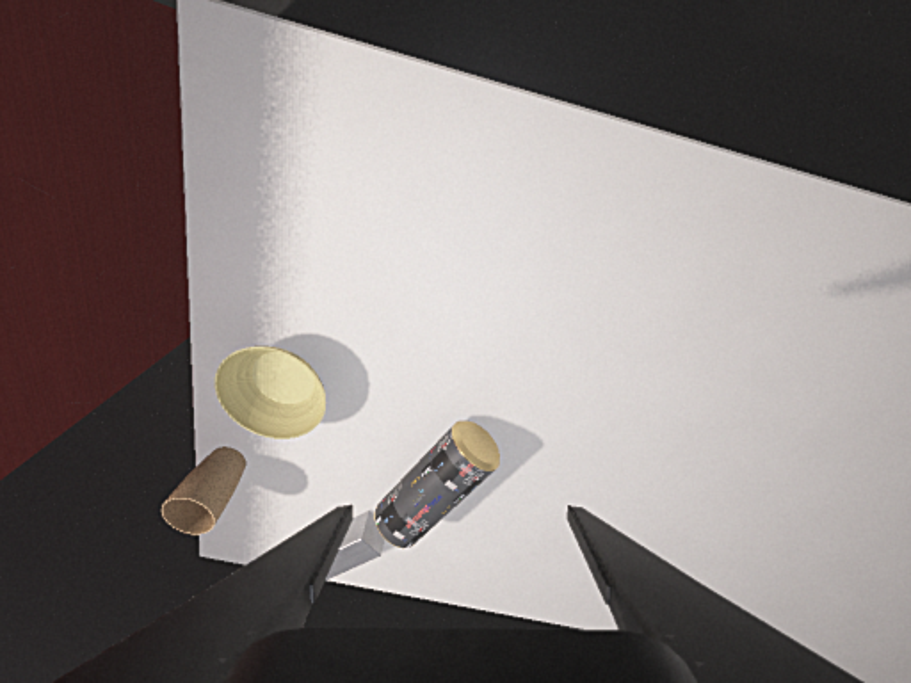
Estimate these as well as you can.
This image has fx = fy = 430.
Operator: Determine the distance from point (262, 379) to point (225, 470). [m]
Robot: 0.10
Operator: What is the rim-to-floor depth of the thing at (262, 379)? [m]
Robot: 0.03
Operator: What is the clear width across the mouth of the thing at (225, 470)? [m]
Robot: 0.04
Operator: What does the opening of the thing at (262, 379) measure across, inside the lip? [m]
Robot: 0.09
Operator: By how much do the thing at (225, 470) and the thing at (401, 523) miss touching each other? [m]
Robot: 0.13
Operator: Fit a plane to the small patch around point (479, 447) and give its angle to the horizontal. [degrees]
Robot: 89
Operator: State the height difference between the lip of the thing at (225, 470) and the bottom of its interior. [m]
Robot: 0.07
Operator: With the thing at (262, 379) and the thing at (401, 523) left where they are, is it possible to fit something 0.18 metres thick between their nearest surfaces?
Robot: no
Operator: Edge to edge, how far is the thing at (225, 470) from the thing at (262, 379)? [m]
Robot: 0.06
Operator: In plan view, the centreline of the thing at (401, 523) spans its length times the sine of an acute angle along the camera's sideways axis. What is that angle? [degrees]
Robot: 33
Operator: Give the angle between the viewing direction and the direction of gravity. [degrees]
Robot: 27
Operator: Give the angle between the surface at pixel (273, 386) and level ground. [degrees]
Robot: 1
